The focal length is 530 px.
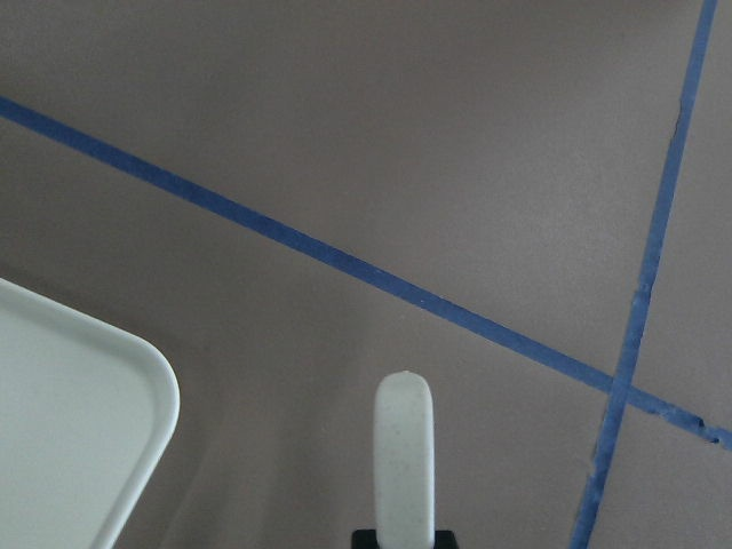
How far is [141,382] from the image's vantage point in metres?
0.23

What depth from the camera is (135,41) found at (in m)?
0.28

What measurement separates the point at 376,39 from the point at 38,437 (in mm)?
264

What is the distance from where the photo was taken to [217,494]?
0.752 feet

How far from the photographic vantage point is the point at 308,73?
29.3 centimetres

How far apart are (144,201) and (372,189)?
4.47 inches

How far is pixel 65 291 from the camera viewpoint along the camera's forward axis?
24.1 cm

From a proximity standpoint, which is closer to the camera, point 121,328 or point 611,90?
point 121,328

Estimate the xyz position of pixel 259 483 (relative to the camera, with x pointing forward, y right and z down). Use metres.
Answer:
(0.233, -0.047, 0.090)

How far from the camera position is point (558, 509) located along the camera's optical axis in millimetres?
252

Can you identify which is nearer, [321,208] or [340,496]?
[340,496]

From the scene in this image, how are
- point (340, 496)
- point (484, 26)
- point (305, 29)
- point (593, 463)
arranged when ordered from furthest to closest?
1. point (484, 26)
2. point (305, 29)
3. point (593, 463)
4. point (340, 496)

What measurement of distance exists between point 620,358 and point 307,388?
0.16 meters

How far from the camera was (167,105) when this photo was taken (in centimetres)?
27.4

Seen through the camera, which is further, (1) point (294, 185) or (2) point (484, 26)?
(2) point (484, 26)

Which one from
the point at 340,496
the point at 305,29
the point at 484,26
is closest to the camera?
the point at 340,496

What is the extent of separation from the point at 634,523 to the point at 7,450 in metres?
0.28

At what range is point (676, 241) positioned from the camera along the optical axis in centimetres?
30.5

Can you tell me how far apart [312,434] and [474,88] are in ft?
0.70

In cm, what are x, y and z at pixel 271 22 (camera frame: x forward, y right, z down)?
(29.8, -5.3, -14.3)

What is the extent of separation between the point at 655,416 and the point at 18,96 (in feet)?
1.18

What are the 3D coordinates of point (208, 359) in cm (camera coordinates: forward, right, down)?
(24.3, -7.2, 3.8)

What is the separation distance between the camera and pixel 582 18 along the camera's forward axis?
0.34 m
